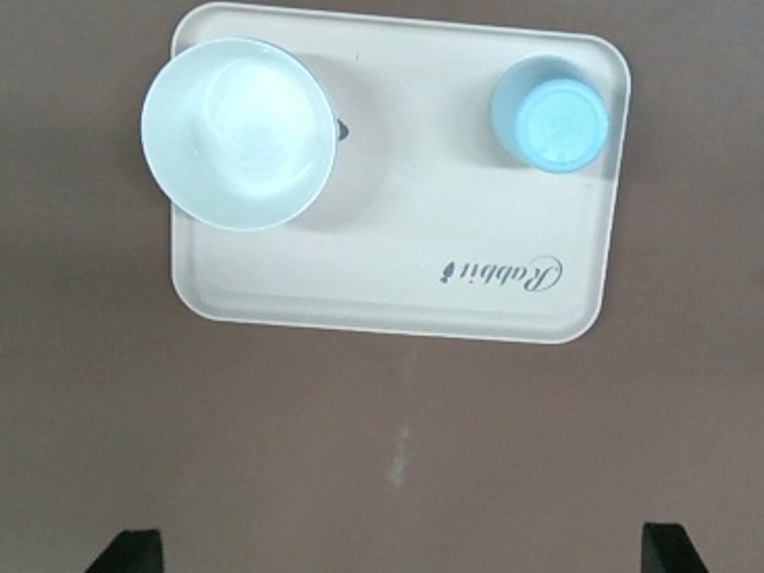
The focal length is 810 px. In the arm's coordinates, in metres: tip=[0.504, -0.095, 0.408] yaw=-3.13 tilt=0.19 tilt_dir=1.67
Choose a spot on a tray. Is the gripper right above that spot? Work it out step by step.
Tray: pixel (431, 236)
Going straight down, the gripper lands at: (432, 162)
Gap right in the picture ≈ -0.003 m
Gap up in the picture ≈ -0.052 m
Picture right, in the arm's axes = (cos(yaw), sin(yaw)) = (cos(-3.13), sin(-3.13)) = (-1.000, -0.012)
Picture up, in the arm's axes = (-sin(yaw), cos(yaw)) = (0.012, -1.000)
Move = gap right * picture right + gap up * picture up = -0.003 * (-1.000, -0.012) + (-0.052) * (0.012, -1.000) = (0.002, 0.052) m
Target = tip + move = (0.504, -0.095) + (0.002, 0.052) = (0.506, -0.043) m
Length of the move = sqrt(0.002^2 + 0.052^2) = 0.052 m
Lined up (within 0.02 m)? 0.052 >= 0.02, so no
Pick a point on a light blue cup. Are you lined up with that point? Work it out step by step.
Light blue cup: pixel (550, 121)
Going straight down, the gripper lands at: (432, 162)
Gap right in the picture ≈ 0.069 m
Gap up in the picture ≈ 0.039 m
Picture right, in the arm's axes = (cos(yaw), sin(yaw)) = (cos(-3.13), sin(-3.13)) = (-1.000, -0.012)
Picture up, in the arm's axes = (-sin(yaw), cos(yaw)) = (0.012, -1.000)
Move = gap right * picture right + gap up * picture up = 0.069 * (-1.000, -0.012) + 0.039 * (0.012, -1.000) = (-0.069, -0.040) m
Target = tip + move = (0.504, -0.095) + (-0.069, -0.040) = (0.435, -0.135) m
Length of the move = sqrt((-0.069)^2 + (-0.040)^2) = 0.080 m
Lined up (within 0.02 m)? 0.080 >= 0.02, so no
